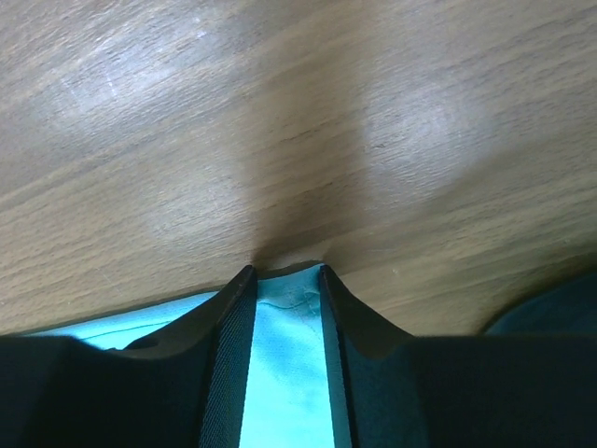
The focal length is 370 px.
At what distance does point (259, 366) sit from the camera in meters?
0.181

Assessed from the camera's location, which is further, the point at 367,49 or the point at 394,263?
the point at 394,263

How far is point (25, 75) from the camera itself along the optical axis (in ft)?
0.374

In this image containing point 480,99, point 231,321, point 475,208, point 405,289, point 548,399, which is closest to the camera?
point 548,399

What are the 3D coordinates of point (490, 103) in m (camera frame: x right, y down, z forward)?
(0.059, -0.038, 0.113)

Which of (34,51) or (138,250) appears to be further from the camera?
(138,250)

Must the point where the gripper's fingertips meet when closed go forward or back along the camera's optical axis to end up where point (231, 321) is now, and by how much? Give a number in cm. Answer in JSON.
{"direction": "back", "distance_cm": 5.8}

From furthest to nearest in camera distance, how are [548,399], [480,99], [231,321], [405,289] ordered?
[405,289] > [480,99] > [231,321] > [548,399]

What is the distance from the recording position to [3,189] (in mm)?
137

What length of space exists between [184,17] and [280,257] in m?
0.089

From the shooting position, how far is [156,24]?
0.345 feet

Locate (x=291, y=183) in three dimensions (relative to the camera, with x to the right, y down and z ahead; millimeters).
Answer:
(-3, -15, 130)

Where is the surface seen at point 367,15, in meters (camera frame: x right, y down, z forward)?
(0.018, -0.059, 0.102)

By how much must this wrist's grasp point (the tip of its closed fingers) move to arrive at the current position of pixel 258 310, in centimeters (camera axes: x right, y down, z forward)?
(-1.2, 1.7, 1.1)

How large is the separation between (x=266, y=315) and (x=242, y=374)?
2.37 inches

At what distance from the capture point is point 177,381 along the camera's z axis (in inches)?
1.99

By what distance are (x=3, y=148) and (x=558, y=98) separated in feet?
0.609

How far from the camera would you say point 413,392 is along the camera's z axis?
0.032 m

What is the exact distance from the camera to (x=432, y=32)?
0.103 meters

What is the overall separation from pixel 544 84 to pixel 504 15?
25 mm

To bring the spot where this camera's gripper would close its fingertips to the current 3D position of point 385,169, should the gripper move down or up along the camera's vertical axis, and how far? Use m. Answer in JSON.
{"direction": "up", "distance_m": 0.039}

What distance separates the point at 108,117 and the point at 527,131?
13.7 cm

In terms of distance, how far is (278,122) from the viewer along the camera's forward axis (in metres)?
0.119

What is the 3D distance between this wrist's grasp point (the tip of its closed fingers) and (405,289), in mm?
51

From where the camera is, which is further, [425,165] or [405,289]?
[405,289]

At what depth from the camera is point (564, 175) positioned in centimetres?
12.4
